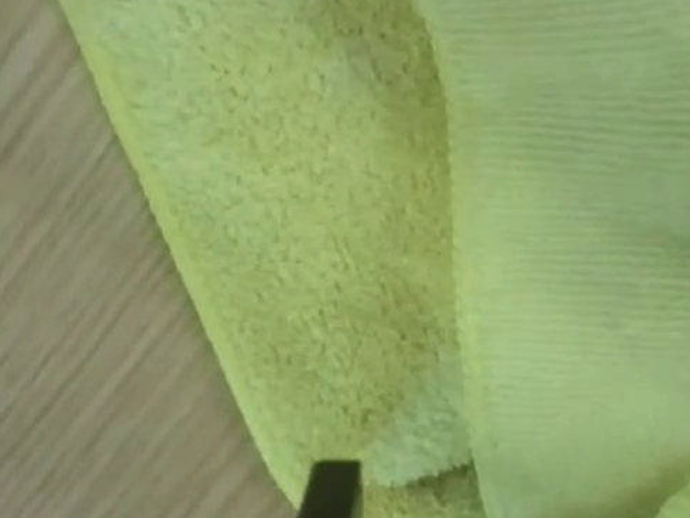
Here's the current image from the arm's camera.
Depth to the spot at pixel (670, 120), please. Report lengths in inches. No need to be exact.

Maybe 6 inches.

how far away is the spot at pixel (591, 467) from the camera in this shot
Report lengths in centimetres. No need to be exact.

It's roughly 18 centimetres from the lens.

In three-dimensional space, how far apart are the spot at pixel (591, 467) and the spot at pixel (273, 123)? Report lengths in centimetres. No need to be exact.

Around 9 centimetres.

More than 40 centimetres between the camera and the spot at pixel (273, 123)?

No

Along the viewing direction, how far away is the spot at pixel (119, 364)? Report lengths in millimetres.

Estimated at 222 millimetres.

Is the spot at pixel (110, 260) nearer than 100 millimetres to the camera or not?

No

